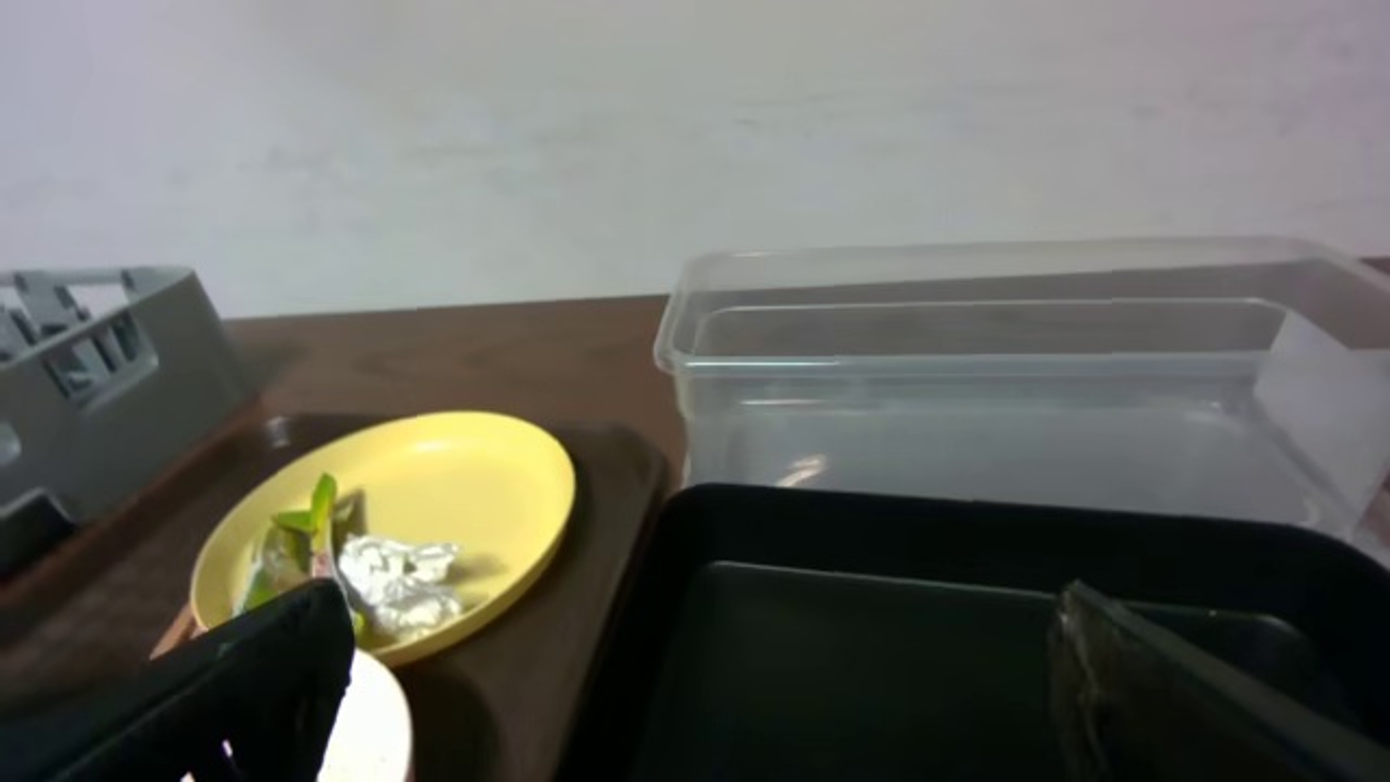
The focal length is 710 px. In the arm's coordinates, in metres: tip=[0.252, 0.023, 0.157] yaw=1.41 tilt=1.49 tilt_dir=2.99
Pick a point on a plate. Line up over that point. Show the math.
Plate: at (470, 489)
Going straight down, the gripper lands: below the image
Offset right in the image: about -0.145 m
Offset up in the image: about 0.250 m
Image right, in the arm's axes = (cos(yaw), sin(yaw)) = (cos(1.41), sin(1.41)) = (0.160, 0.987)
Image up, in the arm's axes = (-sin(yaw), cos(yaw)) = (-0.987, 0.160)
Move = offset right * image right + offset up * image up = -0.145 * (0.160, 0.987) + 0.250 * (-0.987, 0.160) = (-0.270, -0.103) m
New position = tip + move = (0.252, 0.023) + (-0.270, -0.103) = (-0.018, -0.080) m
Length of the move = sqrt((-0.270)^2 + (-0.103)^2) = 0.289 m
Lined up to begin with (within 0.02 m)? 0.289 >= 0.02, so no
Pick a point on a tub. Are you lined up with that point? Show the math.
Tub: at (1000, 372)
Going straight down, the gripper lands: below the image
Offset right in the image: about 0.120 m
Offset up in the image: about 0.194 m
Image right, in the arm's axes = (cos(yaw), sin(yaw)) = (cos(1.41), sin(1.41)) = (0.160, 0.987)
Image up, in the arm's axes = (-sin(yaw), cos(yaw)) = (-0.987, 0.160)
Move = offset right * image right + offset up * image up = 0.120 * (0.160, 0.987) + 0.194 * (-0.987, 0.160) = (-0.172, 0.149) m
New position = tip + move = (0.252, 0.023) + (-0.172, 0.149) = (0.080, 0.172) m
Length of the move = sqrt((-0.172)^2 + 0.149^2) = 0.228 m
Lined up (within 0.02 m)? 0.228 >= 0.02, so no
